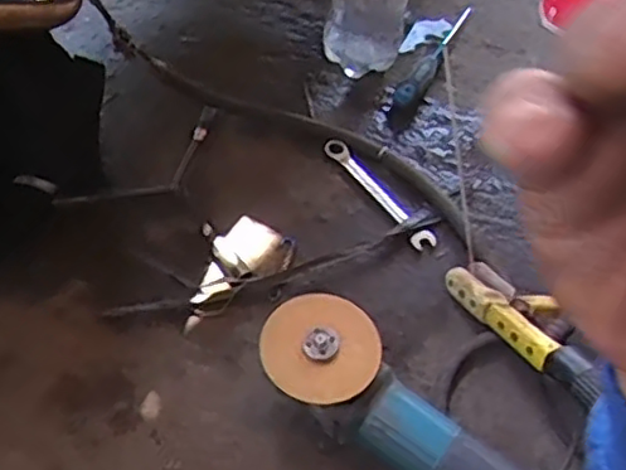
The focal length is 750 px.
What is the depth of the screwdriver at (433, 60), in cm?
95.1
